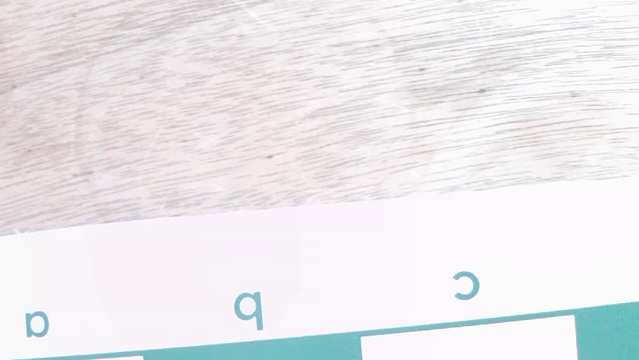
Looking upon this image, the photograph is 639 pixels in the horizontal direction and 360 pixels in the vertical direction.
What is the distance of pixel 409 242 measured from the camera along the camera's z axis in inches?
6.10

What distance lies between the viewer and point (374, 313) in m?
0.152

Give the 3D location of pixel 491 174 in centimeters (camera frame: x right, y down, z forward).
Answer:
(3.0, -0.1, 15.7)

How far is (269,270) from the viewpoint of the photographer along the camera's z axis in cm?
15.5

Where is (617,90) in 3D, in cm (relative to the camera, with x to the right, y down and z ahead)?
(5.6, -1.8, 16.0)

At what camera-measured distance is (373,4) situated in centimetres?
16.5

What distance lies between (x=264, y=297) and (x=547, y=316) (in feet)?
0.161

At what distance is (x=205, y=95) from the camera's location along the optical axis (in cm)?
16.2

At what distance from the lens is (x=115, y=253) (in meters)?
0.156

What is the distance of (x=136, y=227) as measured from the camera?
0.157 m

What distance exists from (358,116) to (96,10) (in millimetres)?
53

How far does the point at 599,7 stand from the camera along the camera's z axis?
0.164 m

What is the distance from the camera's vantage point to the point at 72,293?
6.10 inches

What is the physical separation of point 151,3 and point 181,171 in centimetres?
3.4

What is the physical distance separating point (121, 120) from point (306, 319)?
4.9 centimetres

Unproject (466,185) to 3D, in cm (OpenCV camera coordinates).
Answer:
(2.6, 0.1, 15.7)

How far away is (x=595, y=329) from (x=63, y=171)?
9.9 centimetres
